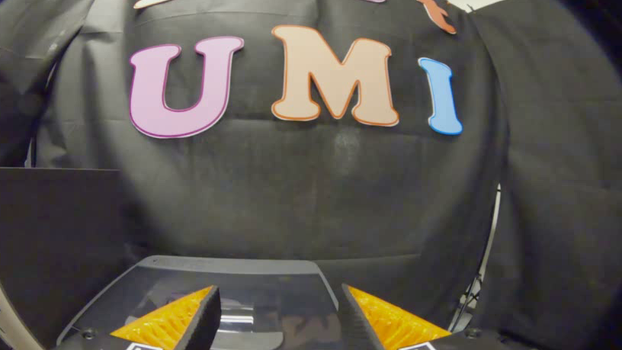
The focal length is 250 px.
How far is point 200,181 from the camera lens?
0.530 metres

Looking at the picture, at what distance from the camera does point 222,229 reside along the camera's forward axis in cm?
53.9

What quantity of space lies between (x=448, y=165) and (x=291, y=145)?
1.552ft

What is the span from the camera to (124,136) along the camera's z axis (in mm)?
487

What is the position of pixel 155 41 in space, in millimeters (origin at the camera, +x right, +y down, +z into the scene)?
(-403, -433, 485)

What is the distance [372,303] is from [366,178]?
0.516 meters

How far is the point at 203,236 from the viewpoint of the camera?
0.530 metres

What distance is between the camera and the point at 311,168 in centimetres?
58.4

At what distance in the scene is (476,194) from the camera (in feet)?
2.338

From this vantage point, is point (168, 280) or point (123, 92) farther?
point (123, 92)

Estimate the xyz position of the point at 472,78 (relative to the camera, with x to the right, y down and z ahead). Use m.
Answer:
(0.608, -0.425, 0.718)

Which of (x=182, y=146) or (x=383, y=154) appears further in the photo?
(x=383, y=154)

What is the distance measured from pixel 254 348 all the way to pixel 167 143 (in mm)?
515

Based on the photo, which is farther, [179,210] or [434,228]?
[434,228]

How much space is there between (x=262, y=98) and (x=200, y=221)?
356 mm

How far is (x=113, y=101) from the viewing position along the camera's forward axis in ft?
1.545

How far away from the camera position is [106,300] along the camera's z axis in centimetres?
23.2

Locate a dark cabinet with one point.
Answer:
(44, 239)
